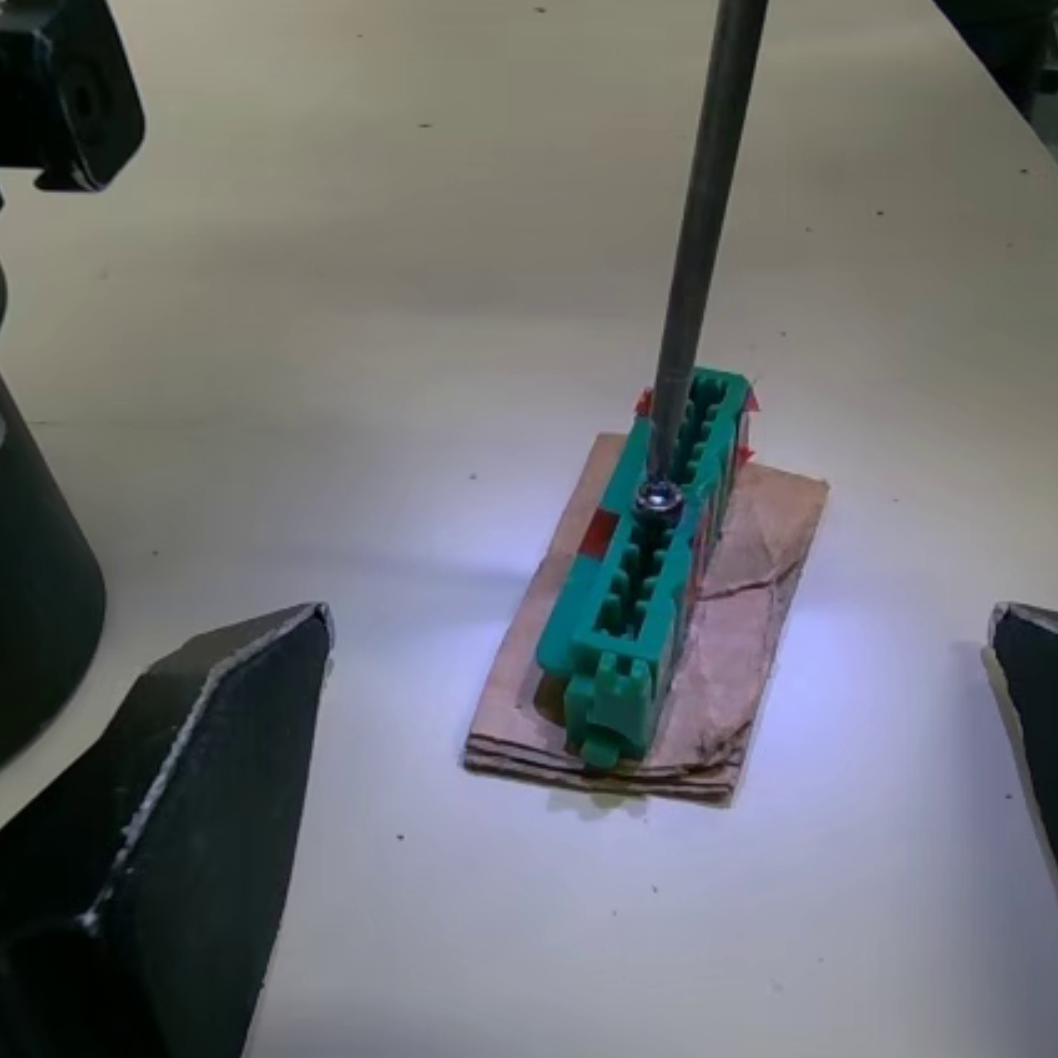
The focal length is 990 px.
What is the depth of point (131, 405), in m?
0.132
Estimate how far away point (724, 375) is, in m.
0.114
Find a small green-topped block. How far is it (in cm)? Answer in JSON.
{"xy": [612, 640], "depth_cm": 9.0}
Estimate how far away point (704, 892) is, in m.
0.091
